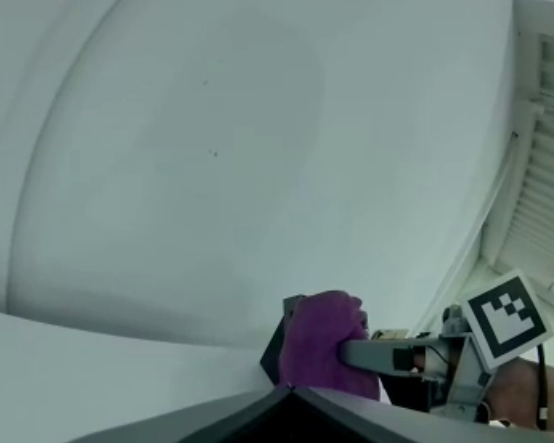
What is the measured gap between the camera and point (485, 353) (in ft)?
0.42

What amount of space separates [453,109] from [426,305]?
141.6 cm

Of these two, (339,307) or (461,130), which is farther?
(461,130)

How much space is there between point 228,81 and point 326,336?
295 mm

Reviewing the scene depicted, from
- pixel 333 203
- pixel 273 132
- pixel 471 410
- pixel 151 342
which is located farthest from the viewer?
pixel 333 203

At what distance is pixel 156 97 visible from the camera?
8.82 inches

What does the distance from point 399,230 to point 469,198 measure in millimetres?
851

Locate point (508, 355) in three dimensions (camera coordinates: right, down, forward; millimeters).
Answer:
(179, 93, 121)

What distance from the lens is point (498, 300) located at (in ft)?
0.49

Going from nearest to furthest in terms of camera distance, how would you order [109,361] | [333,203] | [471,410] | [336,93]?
[471,410] → [109,361] → [336,93] → [333,203]

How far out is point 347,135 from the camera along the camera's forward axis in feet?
1.30

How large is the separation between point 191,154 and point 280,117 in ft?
0.41

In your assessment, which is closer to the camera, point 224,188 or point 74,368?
point 74,368

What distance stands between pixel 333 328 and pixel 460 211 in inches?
49.02

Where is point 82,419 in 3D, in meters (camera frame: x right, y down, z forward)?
(-0.142, 0.130, 0.108)

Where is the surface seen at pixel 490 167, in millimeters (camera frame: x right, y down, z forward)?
(1358, -419, 1281)

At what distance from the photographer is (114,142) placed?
8.38 inches

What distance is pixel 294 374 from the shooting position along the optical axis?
21.5 cm

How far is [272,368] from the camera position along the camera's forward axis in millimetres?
254

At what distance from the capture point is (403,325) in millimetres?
1287

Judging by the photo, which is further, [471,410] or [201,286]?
[201,286]

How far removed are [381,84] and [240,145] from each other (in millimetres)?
293

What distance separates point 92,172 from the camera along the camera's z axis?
207mm
